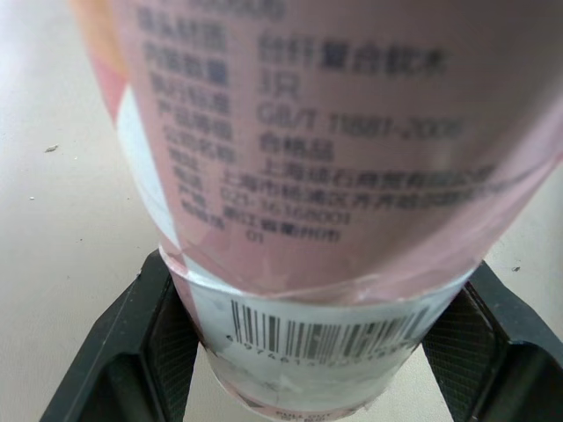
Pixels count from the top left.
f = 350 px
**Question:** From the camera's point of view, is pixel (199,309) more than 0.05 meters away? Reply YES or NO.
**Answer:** YES

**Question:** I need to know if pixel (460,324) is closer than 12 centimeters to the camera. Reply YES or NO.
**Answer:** YES

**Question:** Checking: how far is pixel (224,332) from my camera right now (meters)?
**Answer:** around 0.061 meters

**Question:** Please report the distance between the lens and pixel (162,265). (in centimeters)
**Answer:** around 6.9 centimeters

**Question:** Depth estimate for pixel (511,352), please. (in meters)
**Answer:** around 0.057 meters

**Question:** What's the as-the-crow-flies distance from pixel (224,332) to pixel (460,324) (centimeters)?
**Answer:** around 4.4 centimeters

